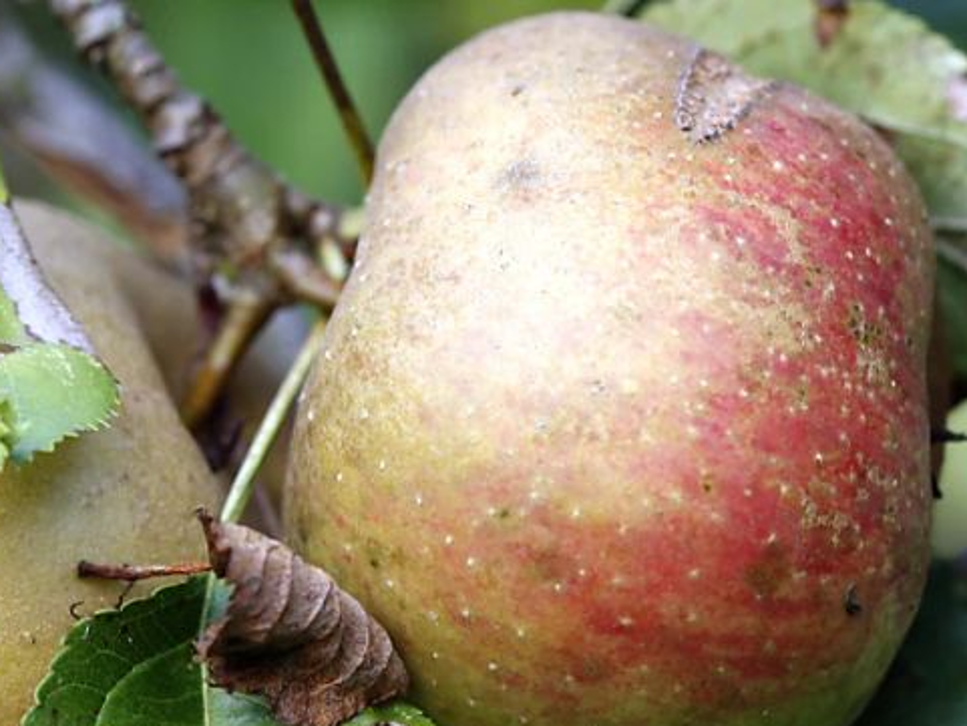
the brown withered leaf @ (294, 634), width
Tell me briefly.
I'd put it at 1.3 cm.
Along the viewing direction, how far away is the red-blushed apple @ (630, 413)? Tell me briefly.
The camera is 24.6 cm from the red-blushed apple @ (630, 413).
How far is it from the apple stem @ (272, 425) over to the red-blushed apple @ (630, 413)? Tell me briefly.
Estimated: 4.2 cm.
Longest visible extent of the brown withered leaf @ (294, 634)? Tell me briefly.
It measures roughly 2.2 cm.
